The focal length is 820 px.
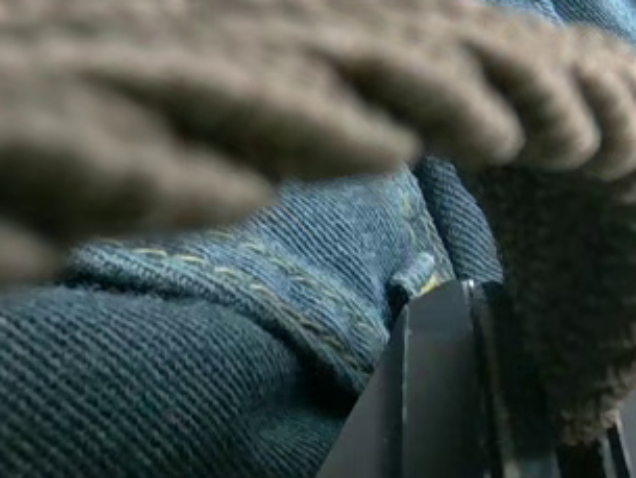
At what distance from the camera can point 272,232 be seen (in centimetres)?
10.3

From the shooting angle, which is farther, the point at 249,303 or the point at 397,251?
the point at 397,251

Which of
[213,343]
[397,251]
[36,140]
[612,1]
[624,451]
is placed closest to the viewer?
[36,140]

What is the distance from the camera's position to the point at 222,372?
8.5cm

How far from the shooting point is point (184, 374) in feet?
0.270

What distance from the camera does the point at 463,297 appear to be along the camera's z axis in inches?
3.39

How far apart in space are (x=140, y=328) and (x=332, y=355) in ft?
0.078

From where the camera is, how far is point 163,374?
3.20 inches

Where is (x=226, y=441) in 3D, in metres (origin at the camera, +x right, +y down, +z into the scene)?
(-0.009, 0.021, 0.084)

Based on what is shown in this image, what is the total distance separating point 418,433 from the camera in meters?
0.065

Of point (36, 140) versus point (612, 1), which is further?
point (612, 1)

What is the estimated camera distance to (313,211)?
109 millimetres

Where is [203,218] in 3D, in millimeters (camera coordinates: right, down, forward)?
(-6, -1, 43)

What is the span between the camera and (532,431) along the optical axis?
6.3 centimetres

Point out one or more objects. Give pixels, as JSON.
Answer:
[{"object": "braided strap", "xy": [203, 80]}]
